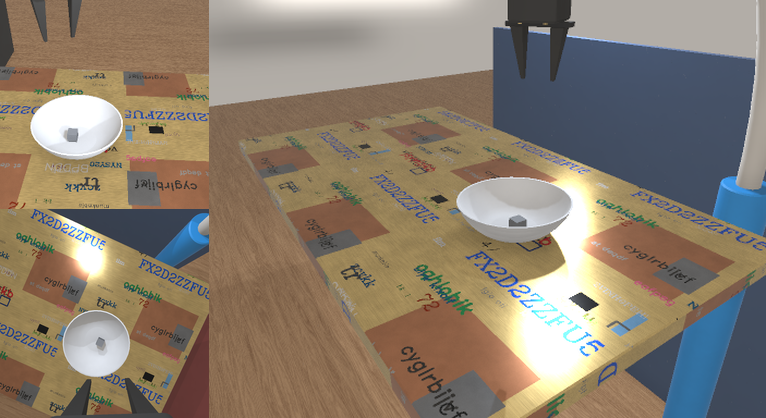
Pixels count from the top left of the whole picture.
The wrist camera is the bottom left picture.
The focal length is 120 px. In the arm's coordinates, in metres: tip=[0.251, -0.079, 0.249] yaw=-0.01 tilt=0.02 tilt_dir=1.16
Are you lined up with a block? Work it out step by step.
Block: pixel (100, 342)
Going straight down, the gripper lands at: (105, 336)
Error right in the image ≈ -0.018 m
Error up in the image ≈ -0.010 m
Image right, in the arm's axes = (cos(yaw), sin(yaw)) = (cos(-0.01), sin(-0.01)) = (1.000, -0.010)
Image up, in the arm's axes = (-sin(yaw), cos(yaw)) = (0.010, 1.000)
Move = error right * image right + error up * image up = -0.018 * (1.000, -0.010) + (-0.010) * (0.010, 1.000) = (-0.018, -0.010) m
Goal = tip + move = (0.251, -0.079) + (-0.018, -0.010) = (0.233, -0.089) m
Length of the move = sqrt((-0.018)^2 + (-0.010)^2) = 0.021 m
Lined up (within 0.02 m)? 0.021 >= 0.02, so no
